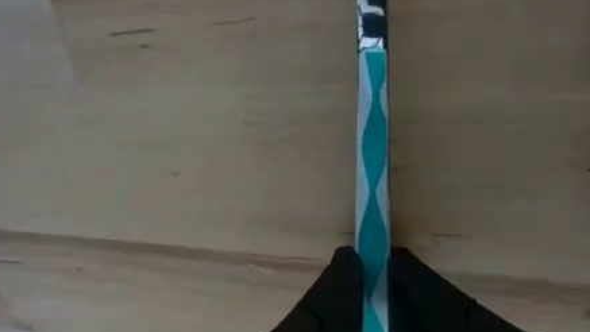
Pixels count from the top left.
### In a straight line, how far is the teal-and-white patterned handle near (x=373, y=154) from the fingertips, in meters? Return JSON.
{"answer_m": 0.031}

